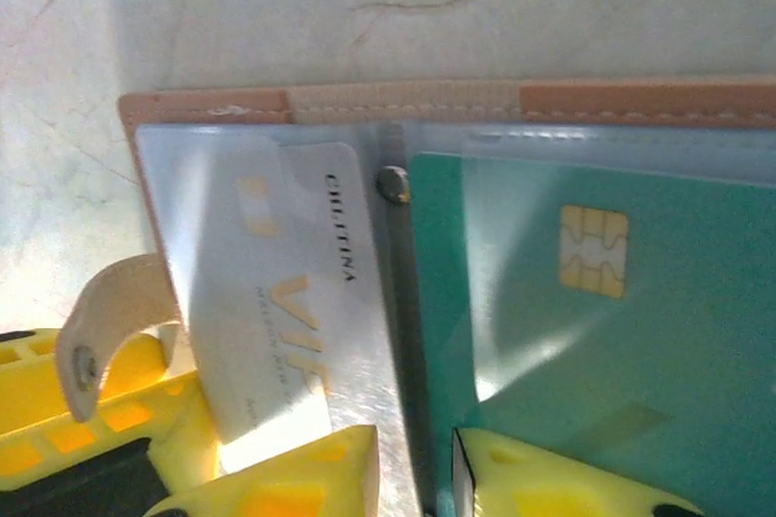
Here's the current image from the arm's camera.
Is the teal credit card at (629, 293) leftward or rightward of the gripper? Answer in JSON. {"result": "right"}
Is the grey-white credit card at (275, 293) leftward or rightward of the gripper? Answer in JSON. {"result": "left"}
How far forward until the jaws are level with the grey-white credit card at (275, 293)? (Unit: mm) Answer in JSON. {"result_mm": 21}
